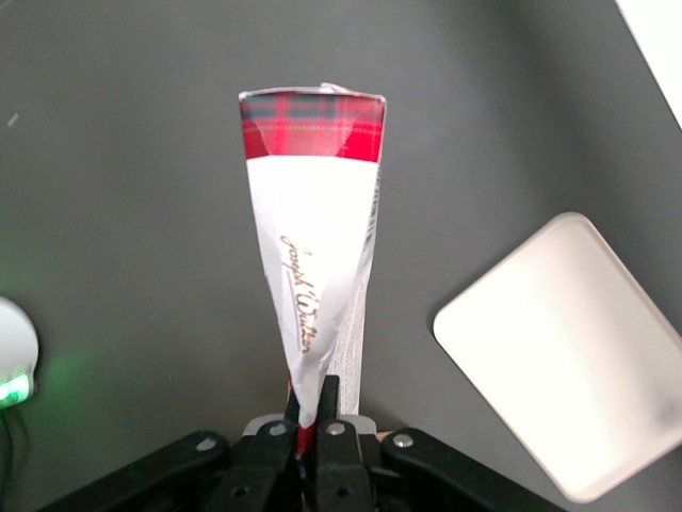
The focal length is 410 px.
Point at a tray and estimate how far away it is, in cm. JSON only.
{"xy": [567, 357], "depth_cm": 59.6}
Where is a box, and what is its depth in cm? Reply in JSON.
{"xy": [311, 268], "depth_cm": 11.9}
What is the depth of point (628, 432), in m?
0.609
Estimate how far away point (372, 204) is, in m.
0.121
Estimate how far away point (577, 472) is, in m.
0.621
